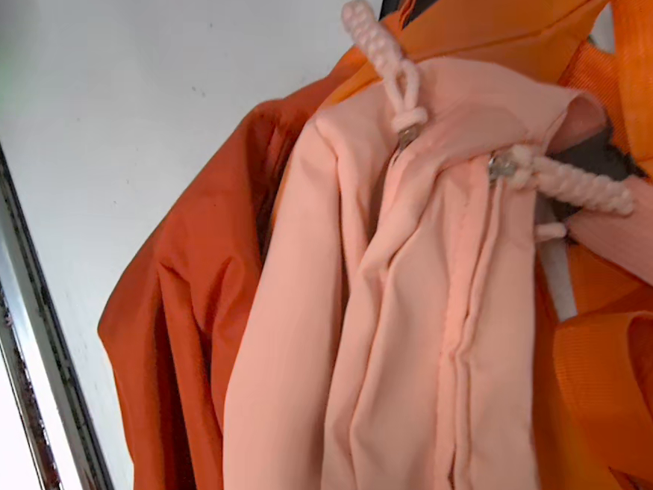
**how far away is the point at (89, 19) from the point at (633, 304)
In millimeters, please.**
I get 357 millimeters.

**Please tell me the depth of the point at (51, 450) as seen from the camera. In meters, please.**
Depth: 0.259 meters.

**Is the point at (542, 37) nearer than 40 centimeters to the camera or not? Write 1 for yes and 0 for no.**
1

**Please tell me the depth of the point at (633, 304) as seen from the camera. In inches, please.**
I'd estimate 9.6 inches.

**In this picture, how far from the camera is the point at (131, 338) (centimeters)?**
I'd estimate 21.3 centimeters.

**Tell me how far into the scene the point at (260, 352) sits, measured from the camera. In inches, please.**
Close to 6.8 inches.

